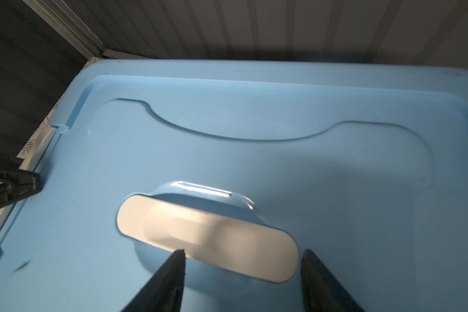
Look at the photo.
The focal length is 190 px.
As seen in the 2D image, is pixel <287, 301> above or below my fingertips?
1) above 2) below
2

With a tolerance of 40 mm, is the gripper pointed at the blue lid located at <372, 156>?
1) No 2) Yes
1

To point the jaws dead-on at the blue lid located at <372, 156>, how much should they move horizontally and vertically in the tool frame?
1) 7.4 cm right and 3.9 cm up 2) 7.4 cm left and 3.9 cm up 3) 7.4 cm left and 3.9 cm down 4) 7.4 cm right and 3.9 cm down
1

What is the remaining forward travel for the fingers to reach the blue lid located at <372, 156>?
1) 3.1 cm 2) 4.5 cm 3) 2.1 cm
1

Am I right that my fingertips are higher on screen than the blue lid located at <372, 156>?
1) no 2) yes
1

